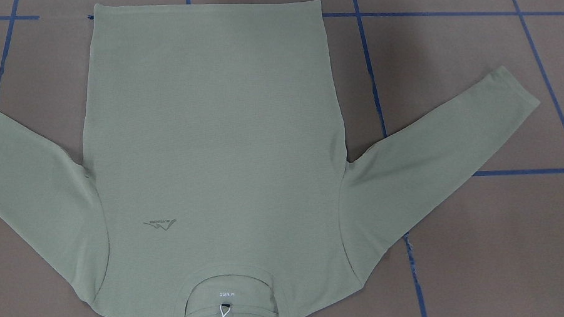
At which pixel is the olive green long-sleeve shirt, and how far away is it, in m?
(215, 149), 0.860 m
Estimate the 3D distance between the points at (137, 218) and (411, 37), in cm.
73.6
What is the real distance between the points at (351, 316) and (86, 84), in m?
0.678
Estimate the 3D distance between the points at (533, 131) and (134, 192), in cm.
83.8
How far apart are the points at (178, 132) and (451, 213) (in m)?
0.552
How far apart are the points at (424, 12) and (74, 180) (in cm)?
87.5
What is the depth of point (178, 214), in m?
0.807
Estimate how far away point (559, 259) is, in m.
0.806
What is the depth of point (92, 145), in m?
0.850
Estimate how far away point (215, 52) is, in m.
0.959
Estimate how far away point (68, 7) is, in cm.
99.1
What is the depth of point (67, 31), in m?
0.967
